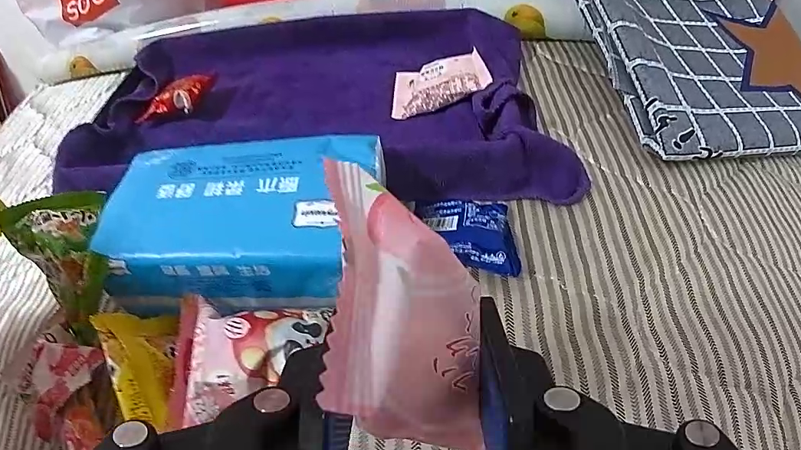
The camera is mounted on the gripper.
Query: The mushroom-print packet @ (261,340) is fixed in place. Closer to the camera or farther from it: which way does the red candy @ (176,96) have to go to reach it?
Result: closer
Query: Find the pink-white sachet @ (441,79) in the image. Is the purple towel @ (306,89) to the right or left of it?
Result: left
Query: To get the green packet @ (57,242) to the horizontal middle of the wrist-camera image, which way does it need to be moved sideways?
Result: right
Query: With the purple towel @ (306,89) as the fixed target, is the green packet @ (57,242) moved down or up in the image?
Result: up
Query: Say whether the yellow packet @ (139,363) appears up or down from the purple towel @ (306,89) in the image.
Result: down
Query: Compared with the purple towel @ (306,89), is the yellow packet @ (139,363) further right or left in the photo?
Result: left
